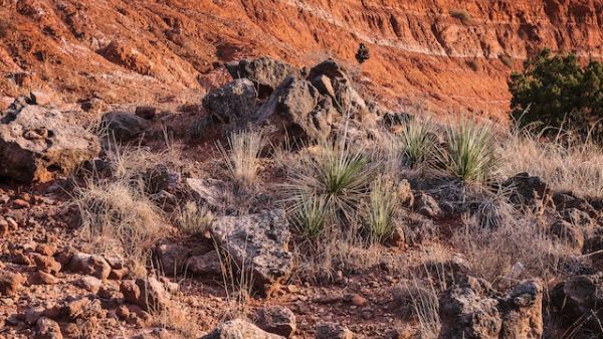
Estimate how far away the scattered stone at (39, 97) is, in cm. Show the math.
Opposite edges: (29, 95), (50, 100)
Real span ~ 27.5 cm
Span in pixels = sqrt((50 - 29)**2 + (100 - 95)**2) = 22 px
Focal length ~ 620 px
Depth = focal length * real span / span in pixels = 620 * 27.5 / 22 = 775.0 cm
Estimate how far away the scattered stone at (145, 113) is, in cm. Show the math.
Opposite edges: (134, 110), (156, 113)
Real span ~ 27.9 cm
Span in pixels = sqrt((156 - 134)**2 + (113 - 110)**2) = 22 px
Depth = focal length * real span / span in pixels = 620 * 27.9 / 22 = 786.3 cm
